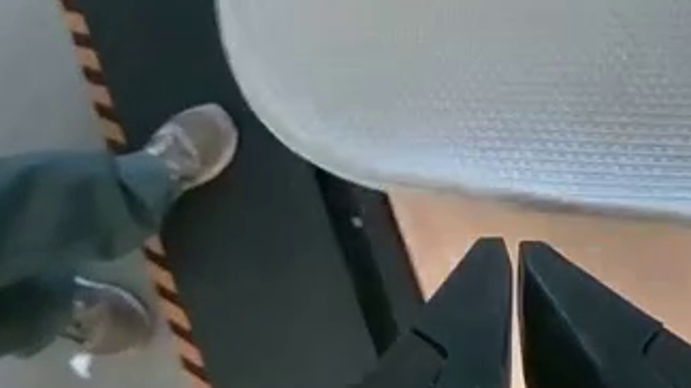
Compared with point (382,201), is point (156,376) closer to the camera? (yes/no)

No.

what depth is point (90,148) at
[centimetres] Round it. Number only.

123

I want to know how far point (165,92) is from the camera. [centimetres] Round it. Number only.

114

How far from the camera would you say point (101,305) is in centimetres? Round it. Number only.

119

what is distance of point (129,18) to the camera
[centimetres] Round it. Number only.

116

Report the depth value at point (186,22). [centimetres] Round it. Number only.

112

